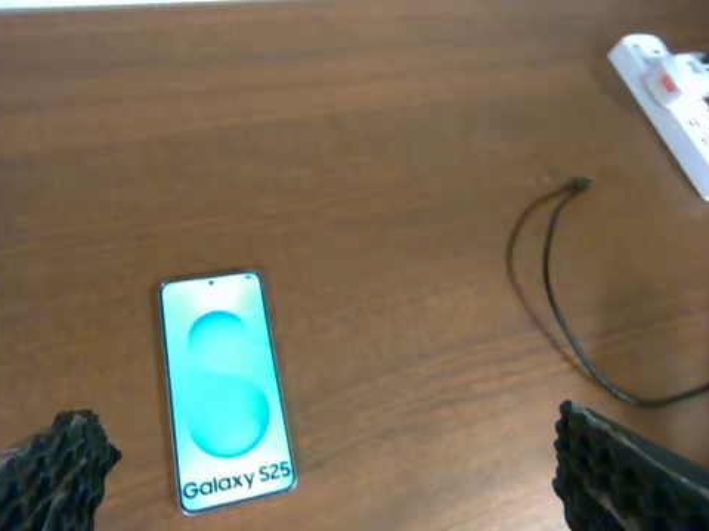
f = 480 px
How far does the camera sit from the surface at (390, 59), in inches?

about 18.9 inches

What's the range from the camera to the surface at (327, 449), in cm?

about 31.5 centimeters

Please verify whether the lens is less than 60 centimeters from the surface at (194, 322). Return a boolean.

true

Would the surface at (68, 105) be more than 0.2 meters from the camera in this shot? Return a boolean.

true

